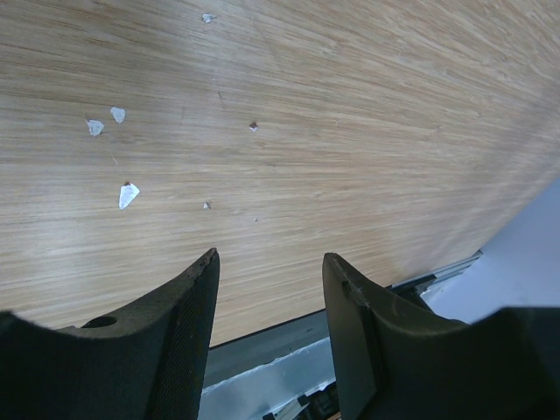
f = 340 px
(1) Given the spot at x=450, y=144 and the spot at x=248, y=30, return the one farther from the camera.
1) the spot at x=248, y=30
2) the spot at x=450, y=144
Solution: 2)
(2) Does the spot at x=200, y=143 lie beyond 10 cm of the camera?
1) No
2) Yes
Solution: 2)
(3) The spot at x=350, y=332 vs the spot at x=516, y=262, which is nearer the lens?
1) the spot at x=516, y=262
2) the spot at x=350, y=332
Solution: 2)
(4) depth from camera for the spot at x=101, y=138
1) 22.4 cm
2) 14.2 cm
Solution: 2)
(5) distance the spot at x=450, y=144 and the spot at x=350, y=332
1) 27.2 cm
2) 47.8 cm
Solution: 1)
(6) I need the actual distance from the spot at x=258, y=267 to the spot at x=248, y=30, not the on-screen one.
1) 83.3 cm
2) 40.2 cm
3) 19.4 cm
4) 172.6 cm
Solution: 3)
(7) Estimate how far from the lens the spot at x=258, y=267 is.
1) 29.1 cm
2) 17.3 cm
Solution: 1)
